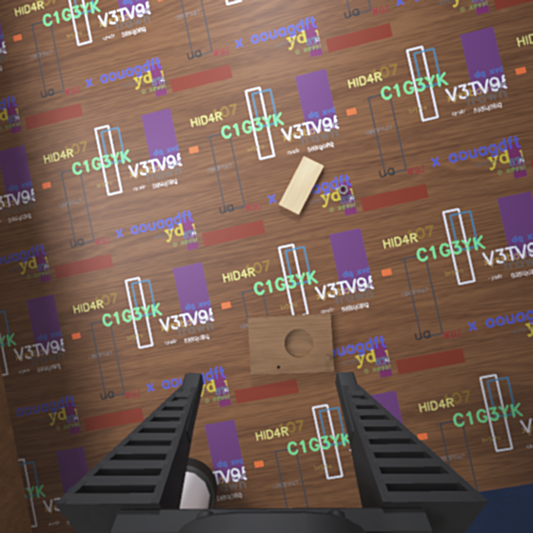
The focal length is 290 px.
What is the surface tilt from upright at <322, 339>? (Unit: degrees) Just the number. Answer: 90
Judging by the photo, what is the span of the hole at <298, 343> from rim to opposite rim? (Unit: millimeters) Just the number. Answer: 43
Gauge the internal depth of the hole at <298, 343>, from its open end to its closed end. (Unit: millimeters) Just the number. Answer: 8
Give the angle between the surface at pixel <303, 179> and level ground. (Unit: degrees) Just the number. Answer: 0
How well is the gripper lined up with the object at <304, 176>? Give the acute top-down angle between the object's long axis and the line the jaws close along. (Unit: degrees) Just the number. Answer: 62
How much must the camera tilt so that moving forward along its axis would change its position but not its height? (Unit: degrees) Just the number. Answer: 86
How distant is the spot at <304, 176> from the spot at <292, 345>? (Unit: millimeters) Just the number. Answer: 253
